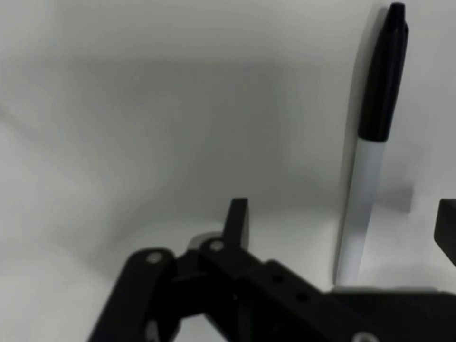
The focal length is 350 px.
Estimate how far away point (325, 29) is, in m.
0.14
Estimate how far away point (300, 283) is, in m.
0.09
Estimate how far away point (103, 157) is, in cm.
15.1
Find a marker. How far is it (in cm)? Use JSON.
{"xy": [385, 63], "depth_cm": 14.2}
